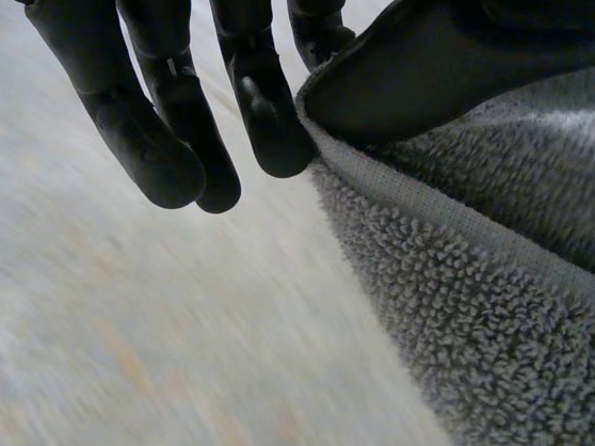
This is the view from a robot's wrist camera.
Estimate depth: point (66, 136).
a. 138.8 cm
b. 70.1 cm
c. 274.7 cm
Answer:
b
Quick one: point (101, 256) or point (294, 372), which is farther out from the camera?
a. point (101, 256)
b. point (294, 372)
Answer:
a
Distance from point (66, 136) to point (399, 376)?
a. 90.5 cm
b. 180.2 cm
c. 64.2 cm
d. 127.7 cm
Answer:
c
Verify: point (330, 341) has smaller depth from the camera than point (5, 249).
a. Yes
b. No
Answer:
a
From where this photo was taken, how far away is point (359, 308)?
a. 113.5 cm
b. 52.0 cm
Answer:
b
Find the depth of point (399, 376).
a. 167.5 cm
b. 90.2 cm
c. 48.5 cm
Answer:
c
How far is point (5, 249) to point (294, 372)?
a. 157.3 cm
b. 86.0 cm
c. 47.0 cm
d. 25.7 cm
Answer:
c
